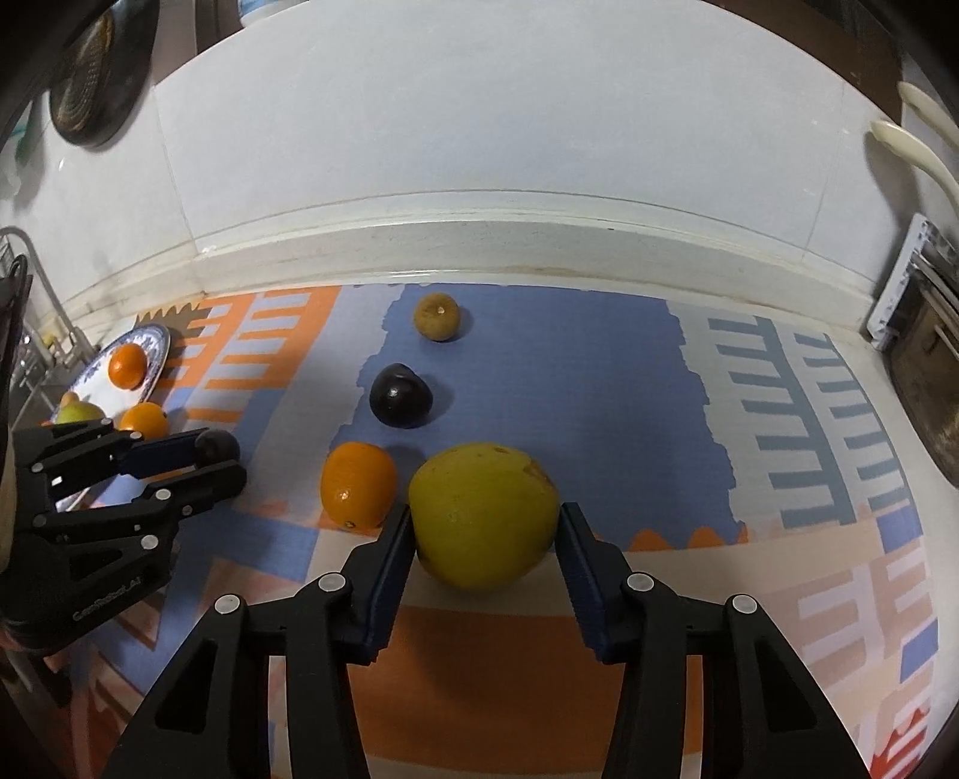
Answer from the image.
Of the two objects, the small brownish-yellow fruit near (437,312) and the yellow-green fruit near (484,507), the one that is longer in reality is the yellow-green fruit.
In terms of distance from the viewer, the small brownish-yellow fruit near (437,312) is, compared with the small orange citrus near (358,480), farther.
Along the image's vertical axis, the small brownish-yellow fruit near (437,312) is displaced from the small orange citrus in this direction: up.
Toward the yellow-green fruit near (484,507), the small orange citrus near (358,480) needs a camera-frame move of 46 millimeters right, 1 millimeter down and 30 millimeters back.
